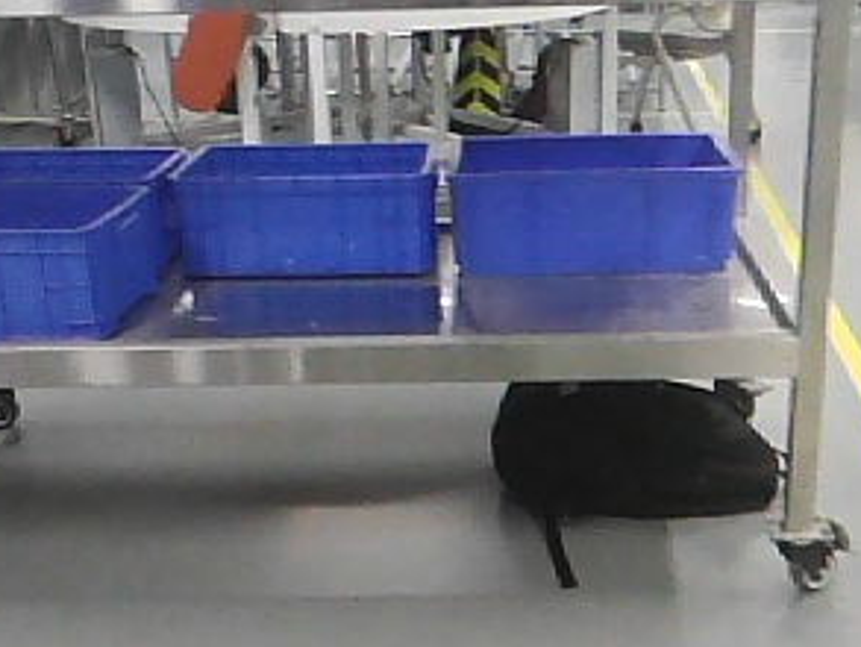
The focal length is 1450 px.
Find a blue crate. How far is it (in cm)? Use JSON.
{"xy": [550, 207], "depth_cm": 229.7}
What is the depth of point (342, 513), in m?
2.431
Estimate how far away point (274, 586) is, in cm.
220.6
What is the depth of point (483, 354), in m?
2.166
